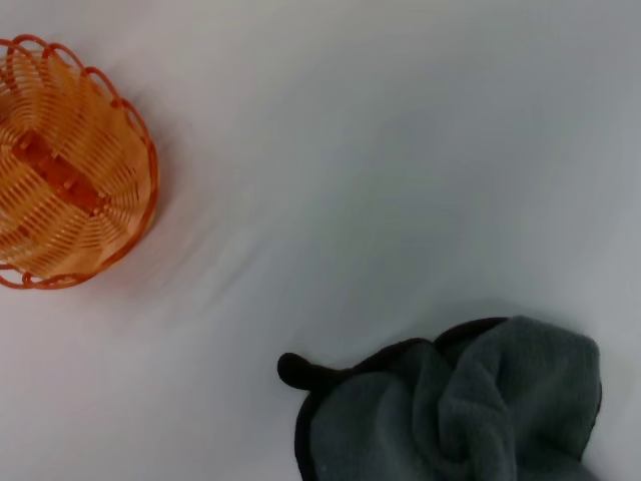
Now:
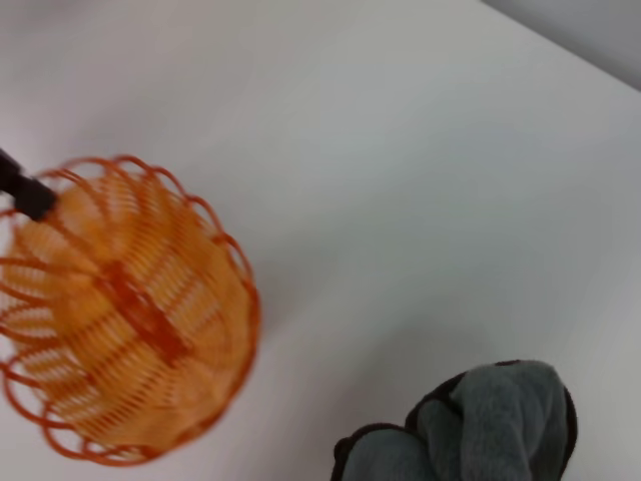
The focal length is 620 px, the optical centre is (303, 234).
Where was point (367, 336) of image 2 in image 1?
[338, 205]
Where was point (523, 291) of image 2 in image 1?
[514, 134]
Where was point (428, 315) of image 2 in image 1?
[406, 173]
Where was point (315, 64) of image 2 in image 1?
out of view
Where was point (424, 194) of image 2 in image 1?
[393, 29]
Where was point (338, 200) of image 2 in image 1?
[290, 46]
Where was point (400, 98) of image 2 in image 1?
out of view
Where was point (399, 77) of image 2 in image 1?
out of view
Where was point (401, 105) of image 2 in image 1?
out of view
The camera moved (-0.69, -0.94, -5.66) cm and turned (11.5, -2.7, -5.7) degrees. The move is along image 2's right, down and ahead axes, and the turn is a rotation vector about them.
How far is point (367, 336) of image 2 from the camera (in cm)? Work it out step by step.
In image 1: (338, 205)
Lens distortion: small
With the camera's turn undone = (338, 205) rotated by (-11.5, 2.7, 5.7) degrees = (365, 335)
Shift in x = 365 - 367 = -2 px, too small to triangulate
Estimated depth ~ 38.2 cm
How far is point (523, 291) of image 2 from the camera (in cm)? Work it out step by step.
In image 1: (514, 134)
Lens distortion: small
With the camera's turn undone = (514, 134) rotated by (-11.5, 2.7, 5.7) degrees = (548, 282)
Shift in x = 548 - 523 = 25 px
Pixels from centre = 548 - 303 = 245 px
Depth = (focal length * move right - pixels from centre * move ahead) / shift = (620 * (-0.69) - 245 * (-5.66)) / 25 = (-427.8 - (-1386.7)) / 25 = 958.9 / 25 = 38.4 cm
